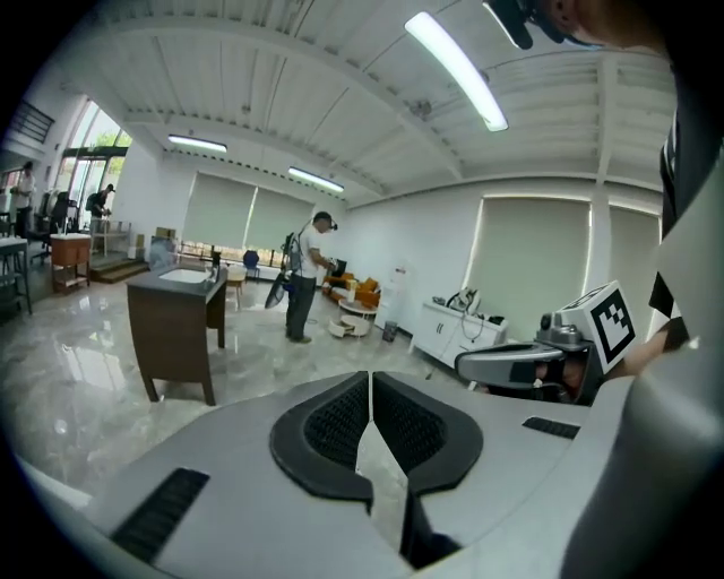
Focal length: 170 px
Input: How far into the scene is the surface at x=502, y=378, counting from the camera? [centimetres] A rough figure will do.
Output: around 12cm
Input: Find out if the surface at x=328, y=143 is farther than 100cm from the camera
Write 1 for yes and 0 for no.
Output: 1
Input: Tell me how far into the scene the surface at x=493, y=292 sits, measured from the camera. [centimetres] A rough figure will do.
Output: around 206cm
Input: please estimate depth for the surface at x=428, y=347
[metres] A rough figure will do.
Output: around 2.08m
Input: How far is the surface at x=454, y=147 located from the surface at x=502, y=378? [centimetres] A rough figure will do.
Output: around 281cm
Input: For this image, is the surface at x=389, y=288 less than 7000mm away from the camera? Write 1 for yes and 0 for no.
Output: 1
